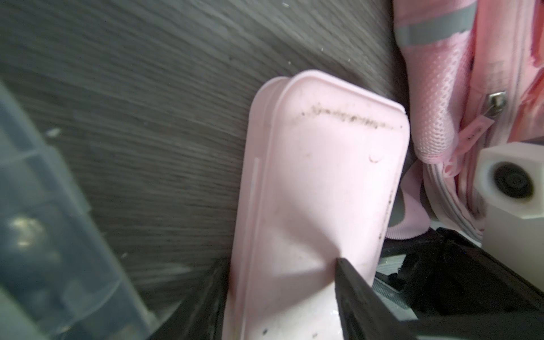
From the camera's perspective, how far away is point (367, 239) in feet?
0.327

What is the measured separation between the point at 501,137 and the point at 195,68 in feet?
0.686

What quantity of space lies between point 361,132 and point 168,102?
7.8 cm

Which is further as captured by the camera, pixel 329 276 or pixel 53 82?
pixel 329 276

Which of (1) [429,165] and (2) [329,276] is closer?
(2) [329,276]

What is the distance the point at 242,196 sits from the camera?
86 mm

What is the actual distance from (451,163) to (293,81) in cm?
16.3

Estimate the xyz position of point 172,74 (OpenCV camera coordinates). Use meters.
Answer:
(-0.037, -0.030, 0.068)

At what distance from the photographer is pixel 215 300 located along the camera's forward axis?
0.257ft

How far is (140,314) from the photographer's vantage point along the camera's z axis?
7.4cm

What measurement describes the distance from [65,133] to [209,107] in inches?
1.70

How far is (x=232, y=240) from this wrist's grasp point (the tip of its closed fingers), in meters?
0.026

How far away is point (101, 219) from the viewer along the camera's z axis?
0.066 metres

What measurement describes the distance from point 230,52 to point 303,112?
0.038 metres

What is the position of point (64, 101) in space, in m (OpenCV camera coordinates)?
(-0.062, -0.017, 0.056)

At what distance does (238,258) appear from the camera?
84 millimetres

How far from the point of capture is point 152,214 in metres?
0.074

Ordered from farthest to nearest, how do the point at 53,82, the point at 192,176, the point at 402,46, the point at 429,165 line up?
the point at 429,165 > the point at 402,46 > the point at 192,176 > the point at 53,82

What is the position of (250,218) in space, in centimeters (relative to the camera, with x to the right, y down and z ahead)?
(-1.1, 2.1, 7.8)

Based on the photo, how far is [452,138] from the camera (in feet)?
0.434

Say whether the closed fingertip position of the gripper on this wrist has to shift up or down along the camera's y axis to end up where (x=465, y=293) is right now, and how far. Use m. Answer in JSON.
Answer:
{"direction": "down", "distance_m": 0.032}

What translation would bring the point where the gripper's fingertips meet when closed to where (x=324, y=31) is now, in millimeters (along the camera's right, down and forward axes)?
(25, -114, 3)

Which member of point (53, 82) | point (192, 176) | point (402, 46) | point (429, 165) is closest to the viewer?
point (53, 82)

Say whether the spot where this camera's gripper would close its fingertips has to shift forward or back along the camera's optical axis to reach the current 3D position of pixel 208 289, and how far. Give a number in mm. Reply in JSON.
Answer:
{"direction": "back", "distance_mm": 21}

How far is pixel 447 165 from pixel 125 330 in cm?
21.9

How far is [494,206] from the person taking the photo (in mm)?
123

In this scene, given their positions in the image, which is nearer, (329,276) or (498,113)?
(329,276)
